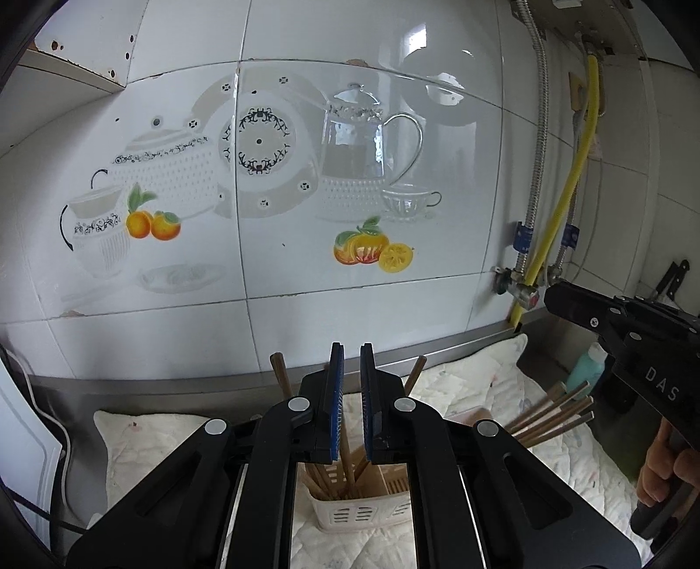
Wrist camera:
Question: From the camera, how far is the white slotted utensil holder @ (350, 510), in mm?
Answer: 174

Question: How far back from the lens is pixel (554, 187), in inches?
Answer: 14.4

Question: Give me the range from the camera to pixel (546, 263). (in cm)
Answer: 41.0

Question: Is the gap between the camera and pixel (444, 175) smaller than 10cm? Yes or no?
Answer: no

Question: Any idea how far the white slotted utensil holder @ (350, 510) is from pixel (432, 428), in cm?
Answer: 19.3

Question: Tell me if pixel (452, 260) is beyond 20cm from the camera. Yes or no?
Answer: yes

